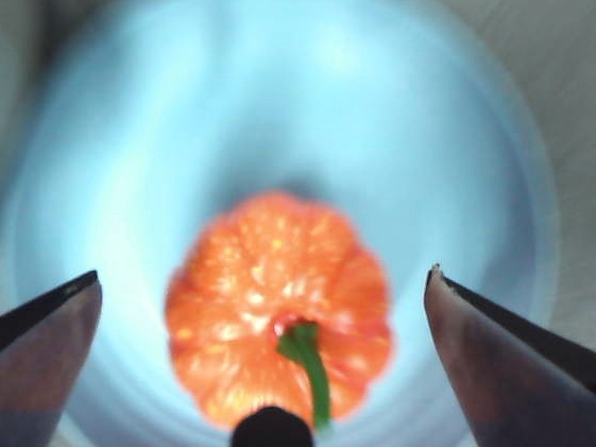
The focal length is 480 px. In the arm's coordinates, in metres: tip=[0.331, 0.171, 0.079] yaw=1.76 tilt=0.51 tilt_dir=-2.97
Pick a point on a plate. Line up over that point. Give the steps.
Plate: pixel (267, 98)
Where the gripper would land: (263, 281)
Offset right in the picture: about 0.001 m
Offset up in the picture: about 0.075 m
Picture right, in the arm's axes = (cos(yaw), sin(yaw)) = (cos(1.76), sin(1.76)) = (-0.188, 0.982)
Picture up, in the arm's axes = (-sin(yaw), cos(yaw)) = (-0.982, -0.188)
Move = offset right * picture right + offset up * picture up = 0.001 * (-0.188, 0.982) + 0.075 * (-0.982, -0.188) = (-0.074, -0.013) m
Goal = tip + move = (0.331, 0.171) + (-0.074, -0.013) = (0.257, 0.158) m
Distance to move = sqrt((-0.074)^2 + (-0.013)^2) = 0.075 m
Lined up to begin with (within 0.02 m)? 0.075 >= 0.02, so no
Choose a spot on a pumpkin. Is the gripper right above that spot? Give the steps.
Pumpkin: pixel (281, 308)
Where the gripper would land: (263, 281)
Offset right in the picture: about 0.006 m
Offset up in the picture: about -0.007 m
Picture right, in the arm's axes = (cos(yaw), sin(yaw)) = (cos(1.76), sin(1.76)) = (-0.188, 0.982)
Picture up, in the arm's axes = (-sin(yaw), cos(yaw)) = (-0.982, -0.188)
Move = offset right * picture right + offset up * picture up = 0.006 * (-0.188, 0.982) + (-0.007) * (-0.982, -0.188) = (0.006, 0.007) m
Goal = tip + move = (0.331, 0.171) + (0.006, 0.007) = (0.337, 0.178) m
Distance to move = sqrt(0.006^2 + 0.007^2) = 0.009 m
Lined up (within 0.02 m)? 0.009 < 0.02, so yes
